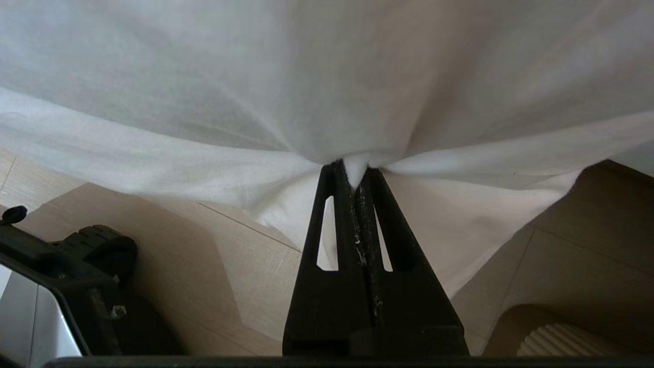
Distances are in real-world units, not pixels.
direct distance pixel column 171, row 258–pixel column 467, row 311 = 0.536 m
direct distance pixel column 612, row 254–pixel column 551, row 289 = 0.106 m
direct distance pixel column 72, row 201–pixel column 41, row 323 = 0.379 m
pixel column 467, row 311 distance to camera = 0.551 m
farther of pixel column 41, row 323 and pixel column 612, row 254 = pixel column 612, row 254
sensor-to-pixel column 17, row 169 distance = 0.684 m
